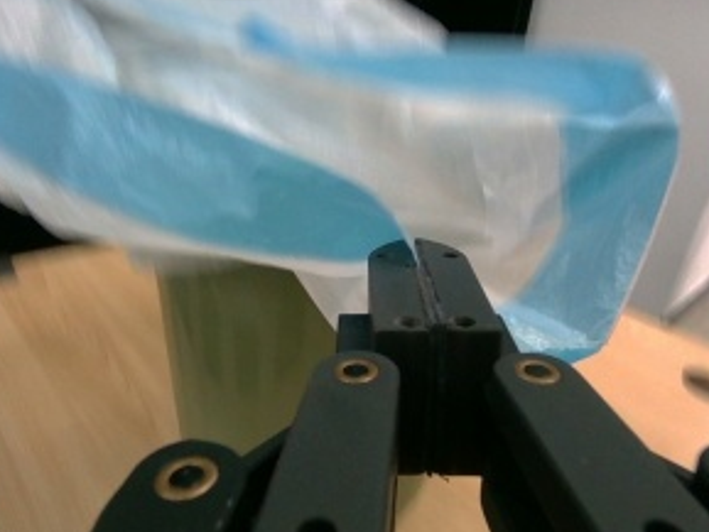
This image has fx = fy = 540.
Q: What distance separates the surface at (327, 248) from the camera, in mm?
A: Around 137 millimetres.
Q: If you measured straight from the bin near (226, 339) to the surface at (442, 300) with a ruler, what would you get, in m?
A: The distance is about 0.170 metres.
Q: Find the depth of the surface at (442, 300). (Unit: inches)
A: The surface at (442, 300) sits about 3.4 inches away.
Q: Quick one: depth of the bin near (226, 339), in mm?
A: Estimated at 239 millimetres.
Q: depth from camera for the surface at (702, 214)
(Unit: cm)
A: Approximately 165.3 centimetres.
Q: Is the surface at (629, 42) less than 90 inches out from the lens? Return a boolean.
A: true
